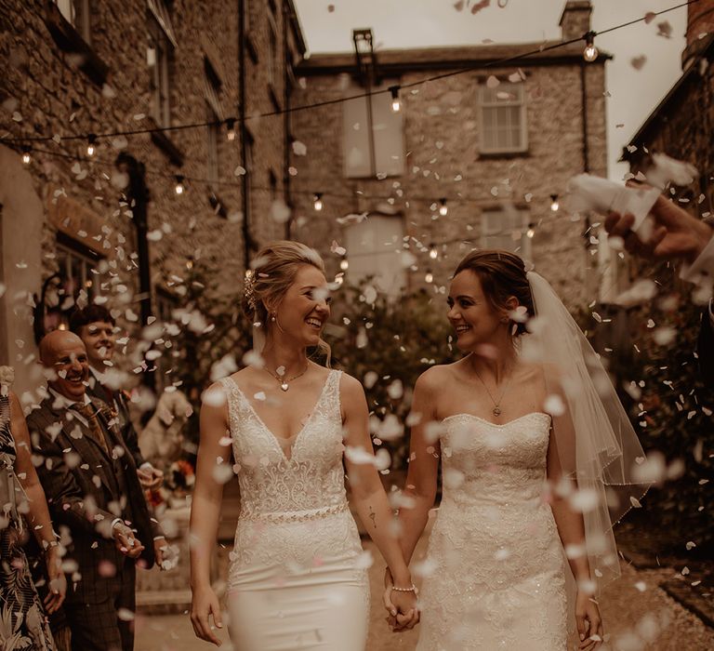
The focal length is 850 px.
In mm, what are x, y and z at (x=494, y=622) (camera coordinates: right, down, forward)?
(501, 1085, 3105)

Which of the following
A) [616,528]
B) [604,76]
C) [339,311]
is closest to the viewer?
[616,528]

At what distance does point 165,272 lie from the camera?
9.18 metres

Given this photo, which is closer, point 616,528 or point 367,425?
point 367,425

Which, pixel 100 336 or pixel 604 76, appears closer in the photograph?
pixel 100 336

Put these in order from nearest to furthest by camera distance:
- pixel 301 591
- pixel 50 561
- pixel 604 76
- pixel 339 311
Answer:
pixel 301 591 → pixel 50 561 → pixel 339 311 → pixel 604 76

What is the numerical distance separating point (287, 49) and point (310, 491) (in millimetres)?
17593

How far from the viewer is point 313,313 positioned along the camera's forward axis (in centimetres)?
323

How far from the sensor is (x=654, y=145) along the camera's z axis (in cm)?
1166

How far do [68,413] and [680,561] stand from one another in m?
5.28

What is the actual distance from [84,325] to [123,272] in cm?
378

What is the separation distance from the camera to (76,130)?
6.70m

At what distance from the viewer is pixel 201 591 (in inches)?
113

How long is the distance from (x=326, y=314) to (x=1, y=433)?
1.39m

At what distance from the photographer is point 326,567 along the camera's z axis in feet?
9.98

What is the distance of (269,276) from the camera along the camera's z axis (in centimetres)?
330

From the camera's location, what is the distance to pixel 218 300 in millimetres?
9555

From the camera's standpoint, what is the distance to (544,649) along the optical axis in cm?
301

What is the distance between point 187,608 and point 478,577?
10.8 feet

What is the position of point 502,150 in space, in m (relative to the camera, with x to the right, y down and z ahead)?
(3.01, -3.62, 17.58)

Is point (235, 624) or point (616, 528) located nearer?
point (235, 624)

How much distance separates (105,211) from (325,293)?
4.91 meters

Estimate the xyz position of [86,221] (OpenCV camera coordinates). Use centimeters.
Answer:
(-221, -85, 697)
